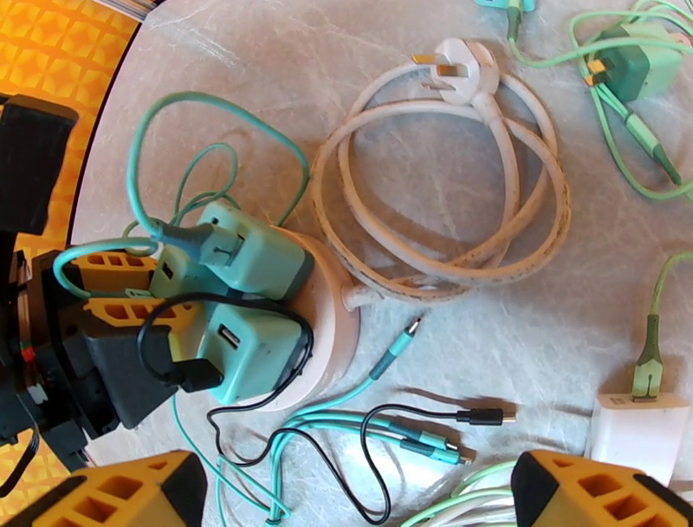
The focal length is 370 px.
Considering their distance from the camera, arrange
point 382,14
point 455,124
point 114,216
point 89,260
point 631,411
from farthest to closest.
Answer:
point 114,216, point 382,14, point 455,124, point 89,260, point 631,411

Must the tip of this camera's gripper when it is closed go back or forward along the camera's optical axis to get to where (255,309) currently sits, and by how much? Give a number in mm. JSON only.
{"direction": "forward", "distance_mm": 54}

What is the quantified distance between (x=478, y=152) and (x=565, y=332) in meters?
0.098

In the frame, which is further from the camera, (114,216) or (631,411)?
(114,216)

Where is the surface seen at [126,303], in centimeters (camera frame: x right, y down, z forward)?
(-9.6, 0.8, 12.7)

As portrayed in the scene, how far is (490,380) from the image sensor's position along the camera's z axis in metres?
0.164

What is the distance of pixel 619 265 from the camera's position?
13.8 centimetres

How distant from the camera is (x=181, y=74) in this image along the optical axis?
0.293 metres

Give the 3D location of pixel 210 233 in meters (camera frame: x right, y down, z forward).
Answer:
(-0.053, -0.018, 0.122)

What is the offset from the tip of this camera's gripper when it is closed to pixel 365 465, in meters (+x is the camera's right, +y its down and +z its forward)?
(0.001, 0.055, 0.100)

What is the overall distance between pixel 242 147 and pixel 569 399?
25.7 cm

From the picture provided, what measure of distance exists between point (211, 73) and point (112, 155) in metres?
0.195

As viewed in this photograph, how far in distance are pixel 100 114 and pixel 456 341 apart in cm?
61.5

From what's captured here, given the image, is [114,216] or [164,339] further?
[114,216]

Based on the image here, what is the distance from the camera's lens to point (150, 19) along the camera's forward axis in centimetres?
37.2

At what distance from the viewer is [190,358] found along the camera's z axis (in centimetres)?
14.0

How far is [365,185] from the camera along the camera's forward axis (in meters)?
0.196

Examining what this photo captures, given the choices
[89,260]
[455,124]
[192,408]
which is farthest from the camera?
[192,408]

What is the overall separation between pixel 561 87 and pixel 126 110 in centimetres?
46.8

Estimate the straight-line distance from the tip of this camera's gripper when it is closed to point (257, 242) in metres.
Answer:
0.087

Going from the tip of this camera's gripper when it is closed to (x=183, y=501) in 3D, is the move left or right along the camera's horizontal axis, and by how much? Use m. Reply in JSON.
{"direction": "left", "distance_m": 0.048}

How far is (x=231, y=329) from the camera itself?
136mm

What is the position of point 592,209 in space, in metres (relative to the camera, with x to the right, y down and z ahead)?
(0.111, -0.035, 0.144)

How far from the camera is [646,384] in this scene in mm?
114

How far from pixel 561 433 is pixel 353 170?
0.586ft

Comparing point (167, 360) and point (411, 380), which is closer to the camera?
point (167, 360)

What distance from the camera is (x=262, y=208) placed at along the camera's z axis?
0.228 metres
